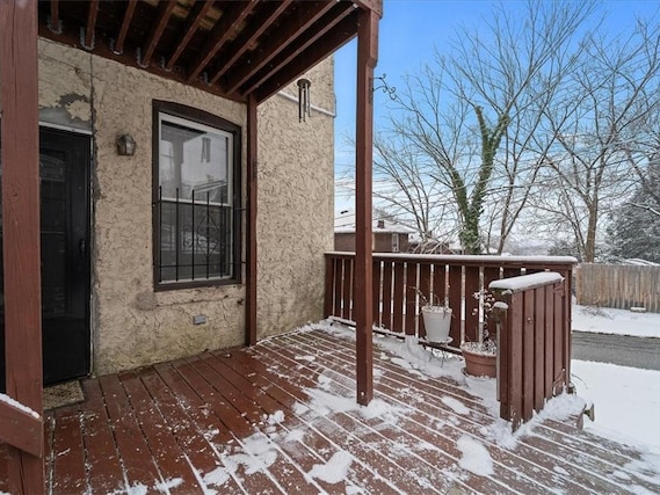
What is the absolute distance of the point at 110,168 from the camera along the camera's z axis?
2483mm

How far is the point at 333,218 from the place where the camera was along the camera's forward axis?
4404mm

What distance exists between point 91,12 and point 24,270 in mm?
1881

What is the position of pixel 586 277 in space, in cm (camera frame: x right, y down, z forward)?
(690, 81, 925)

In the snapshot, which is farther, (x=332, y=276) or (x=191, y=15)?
(x=332, y=276)

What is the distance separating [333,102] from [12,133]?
12.6 feet

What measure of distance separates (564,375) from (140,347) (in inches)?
130

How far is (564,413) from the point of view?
7.16 feet

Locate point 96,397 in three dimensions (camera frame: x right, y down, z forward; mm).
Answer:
(-1562, 1001, 2160)

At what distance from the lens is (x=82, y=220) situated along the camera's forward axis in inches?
92.9

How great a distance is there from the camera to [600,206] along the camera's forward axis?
9.93 m

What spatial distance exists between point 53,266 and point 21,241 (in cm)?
151

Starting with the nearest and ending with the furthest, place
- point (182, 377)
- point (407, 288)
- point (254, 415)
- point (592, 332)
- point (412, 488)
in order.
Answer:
point (412, 488)
point (254, 415)
point (182, 377)
point (407, 288)
point (592, 332)

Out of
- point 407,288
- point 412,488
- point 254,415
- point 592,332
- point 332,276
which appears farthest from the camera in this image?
point 592,332

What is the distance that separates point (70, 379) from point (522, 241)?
12.0m

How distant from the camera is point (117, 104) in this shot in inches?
98.8

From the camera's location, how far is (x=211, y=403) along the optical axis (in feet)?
7.03

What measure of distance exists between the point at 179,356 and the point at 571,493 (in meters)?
2.78

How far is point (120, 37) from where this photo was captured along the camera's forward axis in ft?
7.46

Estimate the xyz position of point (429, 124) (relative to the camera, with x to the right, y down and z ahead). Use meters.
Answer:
(3.19, -3.96, 10.81)

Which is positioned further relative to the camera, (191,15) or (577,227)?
(577,227)

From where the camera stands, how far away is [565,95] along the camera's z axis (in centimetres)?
937
